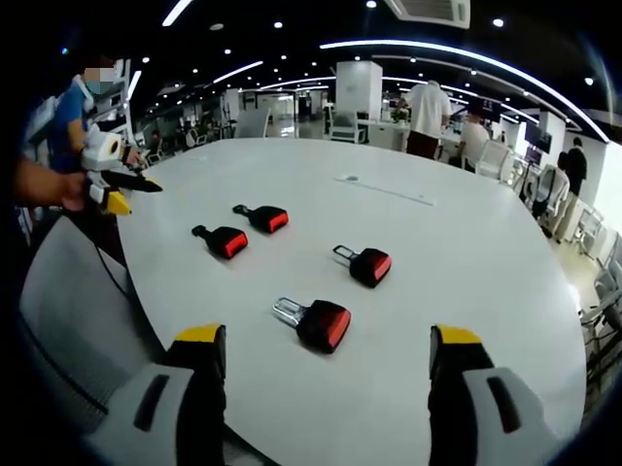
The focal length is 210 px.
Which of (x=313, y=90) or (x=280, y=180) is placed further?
(x=313, y=90)

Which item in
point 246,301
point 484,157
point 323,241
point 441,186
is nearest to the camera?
point 246,301

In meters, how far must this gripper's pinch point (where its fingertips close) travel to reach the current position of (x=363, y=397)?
0.103

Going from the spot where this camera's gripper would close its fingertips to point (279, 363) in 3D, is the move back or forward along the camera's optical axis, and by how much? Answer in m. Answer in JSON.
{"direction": "forward", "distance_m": 0.056}

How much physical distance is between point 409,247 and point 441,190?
37.2 centimetres

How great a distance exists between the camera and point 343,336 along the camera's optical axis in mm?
209

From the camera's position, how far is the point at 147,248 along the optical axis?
0.333 m

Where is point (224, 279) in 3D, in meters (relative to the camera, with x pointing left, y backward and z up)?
(0.141, -0.278, -0.062)

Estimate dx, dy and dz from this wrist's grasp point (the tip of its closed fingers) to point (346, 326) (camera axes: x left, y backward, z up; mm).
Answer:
(-26, -80, -35)

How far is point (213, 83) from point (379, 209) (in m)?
7.474

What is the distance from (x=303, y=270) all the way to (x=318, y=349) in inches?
4.88

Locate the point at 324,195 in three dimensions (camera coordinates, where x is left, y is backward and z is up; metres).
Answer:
(-0.013, -0.506, 0.104)

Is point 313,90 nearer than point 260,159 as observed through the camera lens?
No

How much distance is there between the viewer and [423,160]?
0.899m

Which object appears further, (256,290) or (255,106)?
(255,106)

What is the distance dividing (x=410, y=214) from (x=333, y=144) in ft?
2.805

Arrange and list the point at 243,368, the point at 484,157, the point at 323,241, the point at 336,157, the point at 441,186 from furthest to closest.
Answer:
the point at 484,157, the point at 336,157, the point at 441,186, the point at 323,241, the point at 243,368

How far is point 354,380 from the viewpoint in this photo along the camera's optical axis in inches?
6.54

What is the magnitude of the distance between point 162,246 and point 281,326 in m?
0.320

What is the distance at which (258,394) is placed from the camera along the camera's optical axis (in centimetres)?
15.1

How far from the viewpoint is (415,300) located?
0.804 ft

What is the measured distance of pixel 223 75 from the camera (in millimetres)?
4638

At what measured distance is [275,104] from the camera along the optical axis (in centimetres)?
552.6

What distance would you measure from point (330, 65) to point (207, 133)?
4074 mm

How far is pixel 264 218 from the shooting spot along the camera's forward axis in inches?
14.22

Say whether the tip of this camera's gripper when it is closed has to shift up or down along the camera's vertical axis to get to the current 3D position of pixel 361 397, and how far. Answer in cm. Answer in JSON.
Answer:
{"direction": "down", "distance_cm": 9.2}

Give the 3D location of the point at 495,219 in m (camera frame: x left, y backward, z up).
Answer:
(-0.512, -0.430, 0.051)
